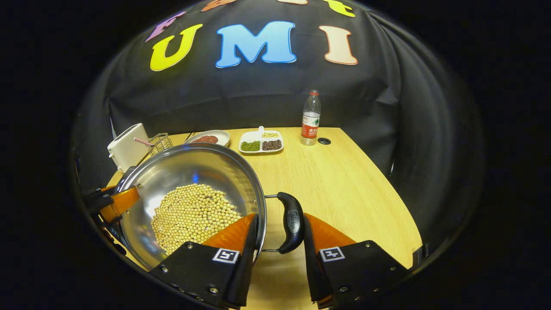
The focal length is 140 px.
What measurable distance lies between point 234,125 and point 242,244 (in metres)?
0.614

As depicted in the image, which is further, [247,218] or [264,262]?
[264,262]

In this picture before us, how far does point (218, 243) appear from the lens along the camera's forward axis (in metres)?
0.073

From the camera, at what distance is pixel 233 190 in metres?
0.199

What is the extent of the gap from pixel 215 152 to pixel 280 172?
0.699 feet

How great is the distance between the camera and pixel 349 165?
390 mm

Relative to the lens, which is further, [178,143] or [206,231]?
[178,143]

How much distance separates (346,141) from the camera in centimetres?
52.4

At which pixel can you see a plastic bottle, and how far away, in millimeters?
(310, 117), 429 millimeters

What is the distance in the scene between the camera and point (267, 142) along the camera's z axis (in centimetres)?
48.8

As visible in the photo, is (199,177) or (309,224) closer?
(309,224)

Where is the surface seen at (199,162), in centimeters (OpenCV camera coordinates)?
(-13.5, 0.8, 21.6)

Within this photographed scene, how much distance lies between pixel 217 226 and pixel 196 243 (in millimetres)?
117

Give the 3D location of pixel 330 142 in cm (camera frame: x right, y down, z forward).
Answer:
(21.0, -6.9, 50.6)

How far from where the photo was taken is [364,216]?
0.238 m

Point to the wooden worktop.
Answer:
(344, 181)

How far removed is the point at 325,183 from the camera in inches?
13.16

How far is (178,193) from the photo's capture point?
0.199 m

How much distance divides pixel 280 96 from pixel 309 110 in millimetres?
187
